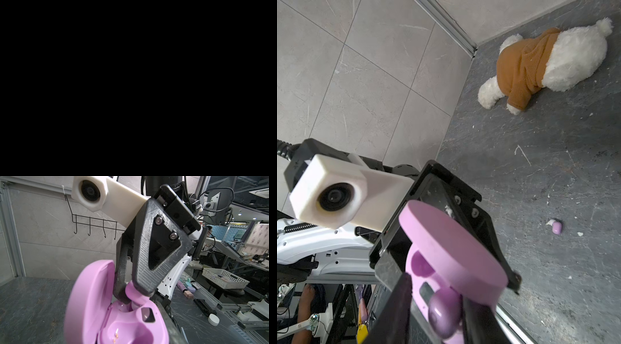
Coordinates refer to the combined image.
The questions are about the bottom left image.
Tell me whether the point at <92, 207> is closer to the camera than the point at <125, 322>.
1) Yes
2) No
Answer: 2) No
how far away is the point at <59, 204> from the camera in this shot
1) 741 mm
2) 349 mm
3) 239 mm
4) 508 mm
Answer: 4) 508 mm
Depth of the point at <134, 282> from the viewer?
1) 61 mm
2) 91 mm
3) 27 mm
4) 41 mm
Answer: 1) 61 mm
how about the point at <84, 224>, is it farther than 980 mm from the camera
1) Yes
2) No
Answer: 2) No
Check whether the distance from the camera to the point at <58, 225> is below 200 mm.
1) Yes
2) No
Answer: 2) No
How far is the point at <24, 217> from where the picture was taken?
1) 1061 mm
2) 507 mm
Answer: 2) 507 mm
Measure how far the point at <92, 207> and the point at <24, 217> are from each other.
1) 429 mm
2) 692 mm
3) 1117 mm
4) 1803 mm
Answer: 2) 692 mm
